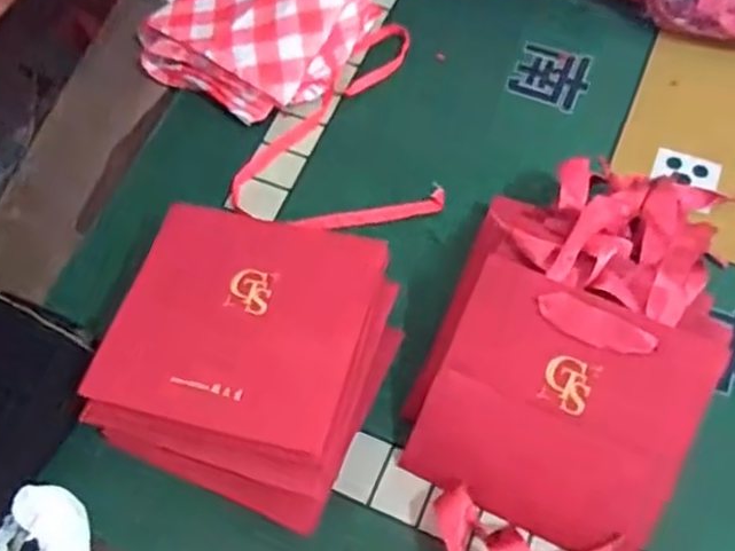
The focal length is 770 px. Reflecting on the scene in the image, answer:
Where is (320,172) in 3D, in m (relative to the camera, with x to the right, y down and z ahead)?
(-0.035, -0.075, 0.565)

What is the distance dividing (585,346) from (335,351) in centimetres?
13.9

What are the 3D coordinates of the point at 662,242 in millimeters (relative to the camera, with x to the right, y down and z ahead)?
(183, -20, 490)

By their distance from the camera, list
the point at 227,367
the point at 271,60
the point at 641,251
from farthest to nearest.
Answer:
the point at 271,60 → the point at 641,251 → the point at 227,367

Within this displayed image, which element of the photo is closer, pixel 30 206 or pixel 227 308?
pixel 227 308

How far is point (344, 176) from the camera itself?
57.1 centimetres

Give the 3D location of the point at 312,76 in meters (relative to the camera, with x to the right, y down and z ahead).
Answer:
(-0.041, -0.147, 0.572)

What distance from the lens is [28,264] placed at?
1.792 ft

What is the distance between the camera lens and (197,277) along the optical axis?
449mm

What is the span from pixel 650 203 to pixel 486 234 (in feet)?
0.38

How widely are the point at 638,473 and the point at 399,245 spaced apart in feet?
0.66

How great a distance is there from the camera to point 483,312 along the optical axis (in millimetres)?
445

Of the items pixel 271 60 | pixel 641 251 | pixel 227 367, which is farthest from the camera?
pixel 271 60

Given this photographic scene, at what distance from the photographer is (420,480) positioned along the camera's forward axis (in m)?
0.46

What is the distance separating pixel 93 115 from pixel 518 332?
1.216 ft

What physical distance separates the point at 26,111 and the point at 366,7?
0.27m

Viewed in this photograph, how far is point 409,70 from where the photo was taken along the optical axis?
597 mm

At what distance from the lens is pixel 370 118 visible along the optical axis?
23.04 inches

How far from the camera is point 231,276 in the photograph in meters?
0.45

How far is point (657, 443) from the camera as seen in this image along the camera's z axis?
424 mm

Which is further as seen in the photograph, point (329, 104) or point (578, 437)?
point (329, 104)

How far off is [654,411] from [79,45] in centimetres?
48.9
